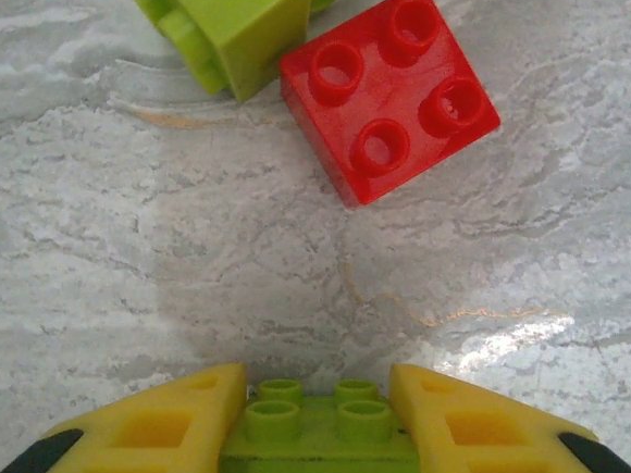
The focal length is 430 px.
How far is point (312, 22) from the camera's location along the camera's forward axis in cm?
9.6

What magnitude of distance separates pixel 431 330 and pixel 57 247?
87 millimetres

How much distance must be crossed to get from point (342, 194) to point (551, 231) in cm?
5.2

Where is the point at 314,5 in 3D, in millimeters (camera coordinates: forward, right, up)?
(92, 0, 50)

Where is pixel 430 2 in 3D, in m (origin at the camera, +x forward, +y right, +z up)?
(0.074, 0.020, 0.041)

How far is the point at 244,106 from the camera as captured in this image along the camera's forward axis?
9.6 centimetres

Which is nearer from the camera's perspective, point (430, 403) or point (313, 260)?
point (430, 403)

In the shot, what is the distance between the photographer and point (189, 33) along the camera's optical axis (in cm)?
6.7

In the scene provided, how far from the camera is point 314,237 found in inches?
3.85

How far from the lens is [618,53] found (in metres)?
0.10

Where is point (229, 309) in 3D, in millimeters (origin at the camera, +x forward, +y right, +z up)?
(97, -20, -16)

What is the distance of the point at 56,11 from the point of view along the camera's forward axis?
93 millimetres

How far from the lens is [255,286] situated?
0.10 meters

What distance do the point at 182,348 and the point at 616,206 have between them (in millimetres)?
108

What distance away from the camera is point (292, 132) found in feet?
0.32

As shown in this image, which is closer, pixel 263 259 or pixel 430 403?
pixel 430 403

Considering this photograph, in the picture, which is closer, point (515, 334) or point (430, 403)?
point (430, 403)

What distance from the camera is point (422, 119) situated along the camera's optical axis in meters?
0.08

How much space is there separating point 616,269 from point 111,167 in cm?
12.1

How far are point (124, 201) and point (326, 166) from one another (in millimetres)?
46

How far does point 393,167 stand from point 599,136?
6.2cm
